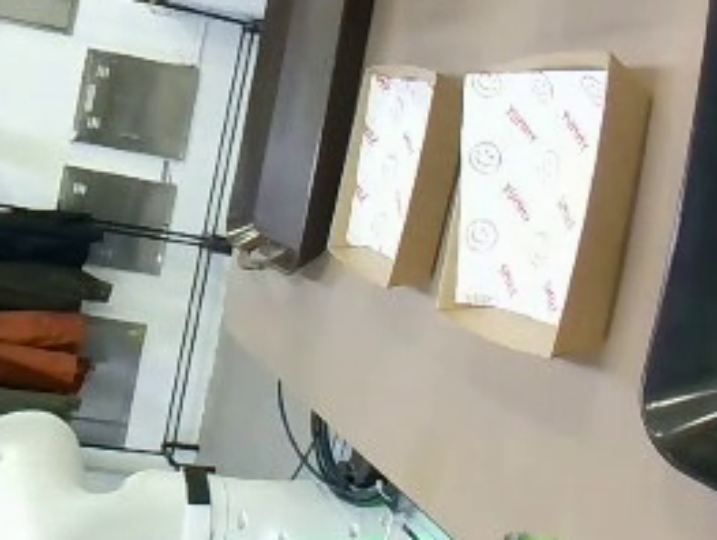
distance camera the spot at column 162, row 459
4.364 m

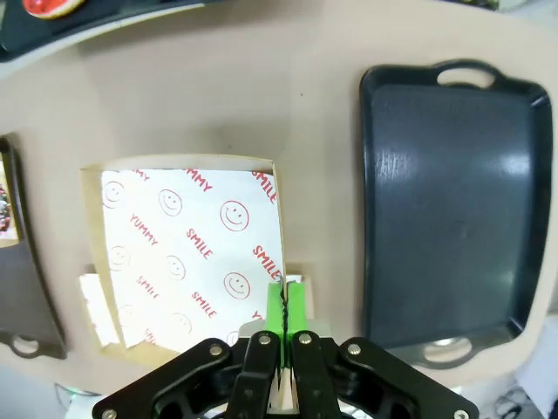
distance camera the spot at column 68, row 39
0.320 m

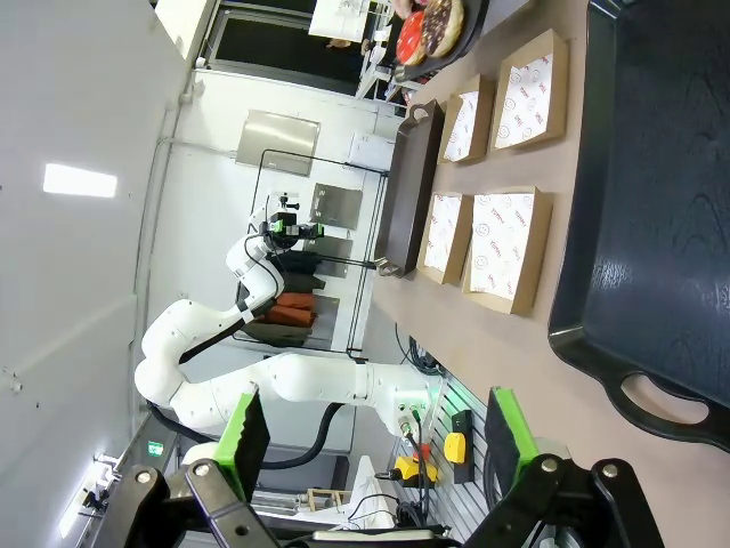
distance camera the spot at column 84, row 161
2.385 m

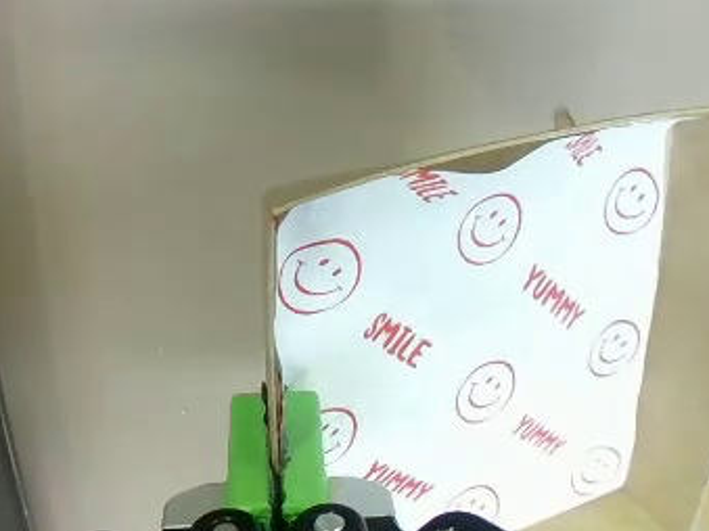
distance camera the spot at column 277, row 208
0.139 m

